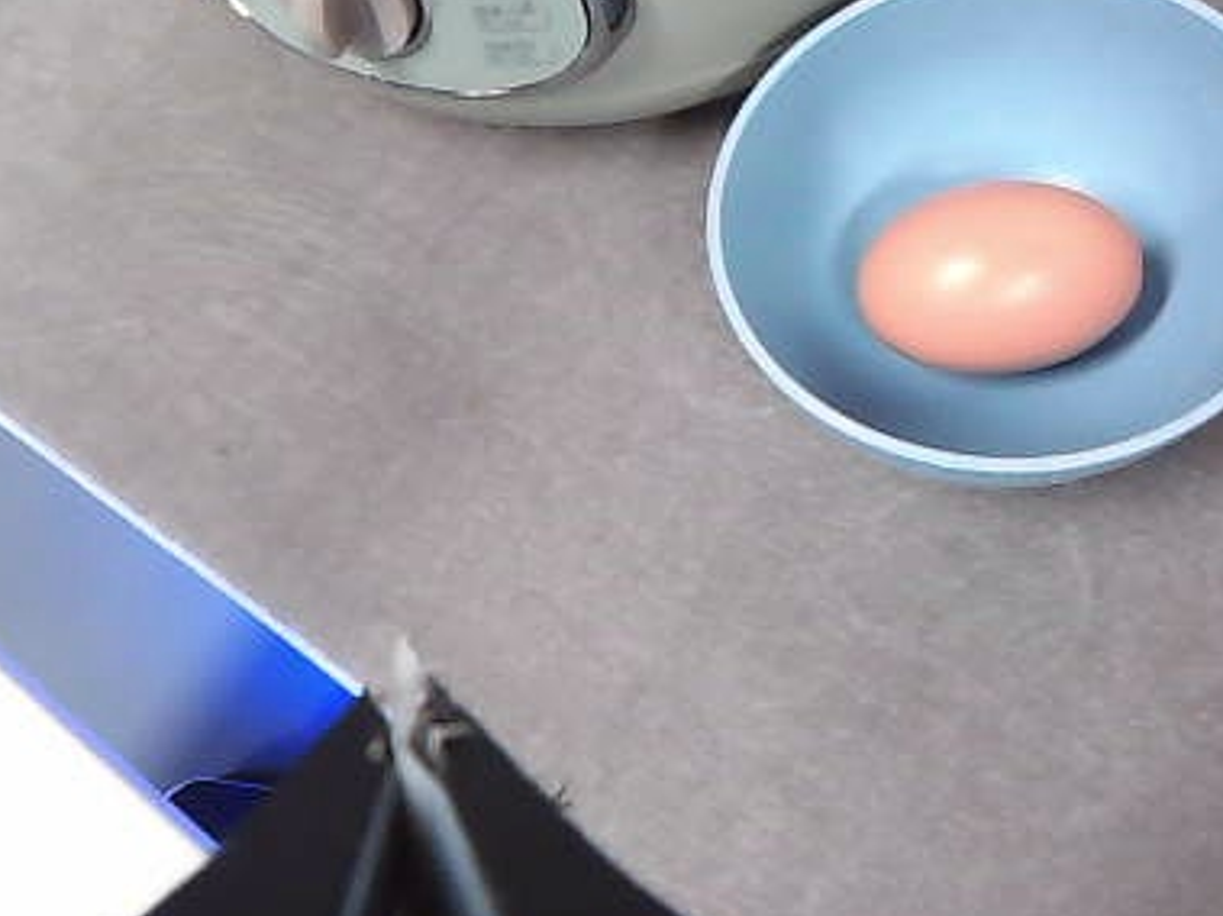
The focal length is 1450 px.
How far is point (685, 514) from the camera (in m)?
0.359
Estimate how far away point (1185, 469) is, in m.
0.331
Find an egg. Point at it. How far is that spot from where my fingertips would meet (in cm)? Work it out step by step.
Where the fingertips would meet: pixel (405, 721), depth ~ 13.4 cm
Egg: pixel (1001, 278), depth ~ 32.1 cm
Forward = object depth - fingertip depth = 32.1 - 13.4 = 18.7 cm
Right of the fingertips ~ 13.1 cm
Down from the fingertips ~ -6.1 cm
Total distance = sqrt(forward**2 + right**2 + down**2) = sqrt(18.7**2 + 13.1**2 + (-6.1)**2) = 23.6 cm
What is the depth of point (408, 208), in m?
0.414
